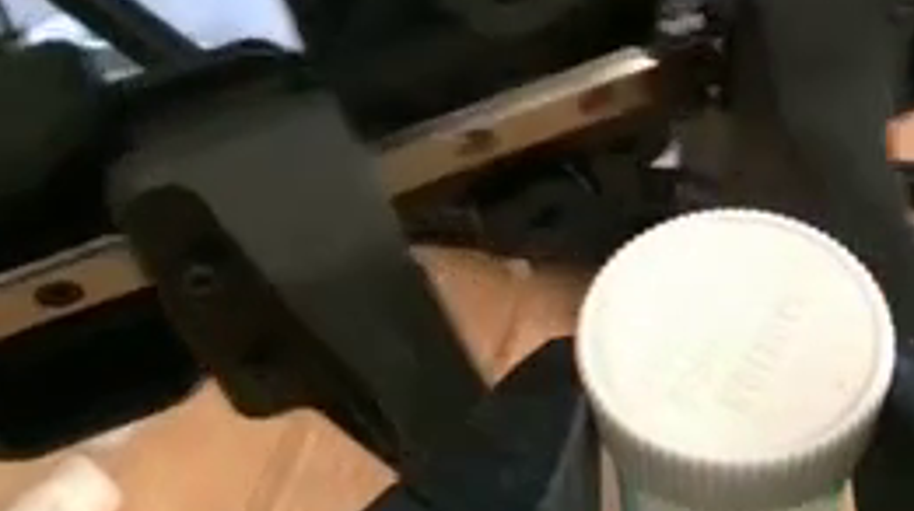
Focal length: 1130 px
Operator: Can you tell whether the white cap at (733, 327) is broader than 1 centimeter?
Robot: Yes.
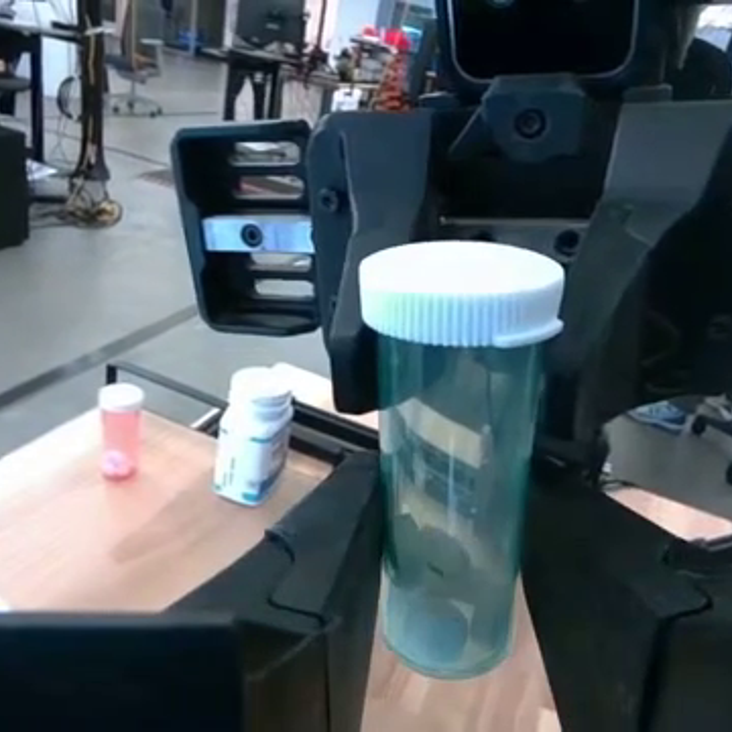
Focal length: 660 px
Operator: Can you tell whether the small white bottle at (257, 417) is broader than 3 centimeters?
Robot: Yes.
